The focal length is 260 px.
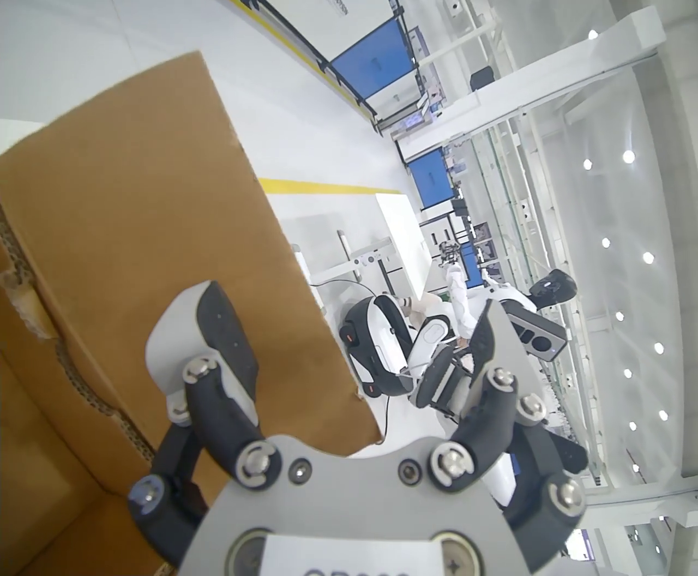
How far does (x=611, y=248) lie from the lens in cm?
612.7

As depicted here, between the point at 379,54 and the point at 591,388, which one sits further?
the point at 591,388

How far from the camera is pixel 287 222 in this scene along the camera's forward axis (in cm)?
175.2

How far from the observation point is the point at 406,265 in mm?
1399

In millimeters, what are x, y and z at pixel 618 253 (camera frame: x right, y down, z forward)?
(6527, -861, 6085)

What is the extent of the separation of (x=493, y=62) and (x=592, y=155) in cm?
328.7

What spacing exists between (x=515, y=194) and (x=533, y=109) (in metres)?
2.012

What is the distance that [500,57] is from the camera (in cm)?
591.3

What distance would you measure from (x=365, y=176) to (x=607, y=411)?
9.327 m

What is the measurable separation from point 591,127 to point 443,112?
3440 mm

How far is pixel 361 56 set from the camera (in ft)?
11.093

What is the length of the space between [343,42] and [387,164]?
8.029 ft

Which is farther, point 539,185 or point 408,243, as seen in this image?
point 539,185

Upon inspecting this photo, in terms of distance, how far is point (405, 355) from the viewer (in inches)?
75.10

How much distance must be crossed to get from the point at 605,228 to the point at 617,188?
96.0 cm

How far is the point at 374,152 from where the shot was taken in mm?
4634

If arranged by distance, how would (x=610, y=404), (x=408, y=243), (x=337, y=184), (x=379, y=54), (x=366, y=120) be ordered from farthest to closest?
(x=610, y=404), (x=366, y=120), (x=379, y=54), (x=337, y=184), (x=408, y=243)

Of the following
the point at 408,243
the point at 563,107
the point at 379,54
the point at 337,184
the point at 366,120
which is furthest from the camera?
the point at 563,107

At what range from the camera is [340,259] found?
2.250 m

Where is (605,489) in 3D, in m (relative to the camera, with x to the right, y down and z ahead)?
(7.421, 5.986, 6.844)

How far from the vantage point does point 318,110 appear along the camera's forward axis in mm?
2843

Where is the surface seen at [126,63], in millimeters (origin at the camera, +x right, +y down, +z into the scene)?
(-974, -955, 993)

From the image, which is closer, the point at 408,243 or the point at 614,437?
the point at 408,243
